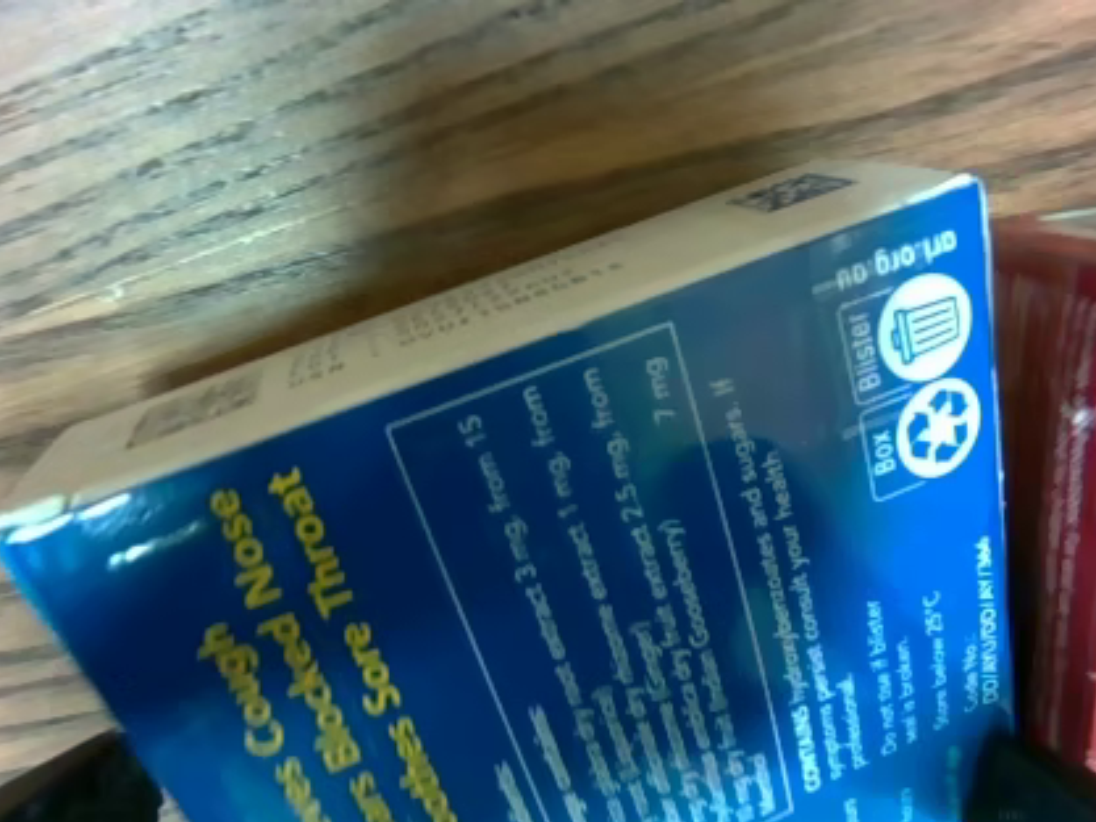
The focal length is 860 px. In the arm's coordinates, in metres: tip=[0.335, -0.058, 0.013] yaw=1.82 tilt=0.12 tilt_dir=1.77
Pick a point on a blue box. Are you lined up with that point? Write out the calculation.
Blue box: pixel (513, 586)
Where the gripper would land: (547, 782)
Offset right in the image ≈ -0.004 m
Offset up in the image ≈ 0.033 m
Image right, in the arm's axes = (cos(yaw), sin(yaw)) = (cos(1.82), sin(1.82)) = (-0.247, 0.969)
Image up, in the arm's axes = (-sin(yaw), cos(yaw)) = (-0.969, -0.247)
Move = offset right · image right + offset up · image up = -0.004 · (-0.247, 0.969) + 0.033 · (-0.969, -0.247) = (-0.031, -0.012) m
Target = tip + move = (0.335, -0.058) + (-0.031, -0.012) = (0.304, -0.070) m
Distance to move = √((-0.031)² + (-0.012)²) = 0.033 m
Lined up (within 0.02 m)? 0.033 ≥ 0.02, so no
